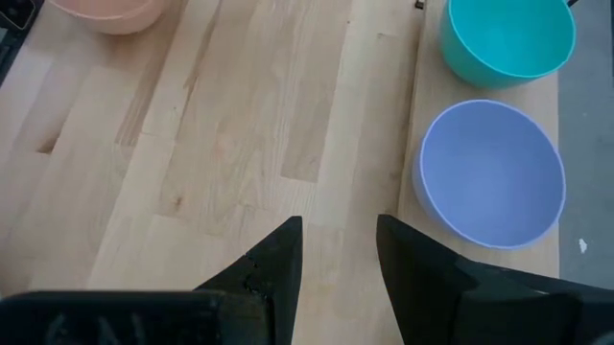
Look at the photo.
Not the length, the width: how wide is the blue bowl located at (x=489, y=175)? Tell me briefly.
Probably around 0.14 m.
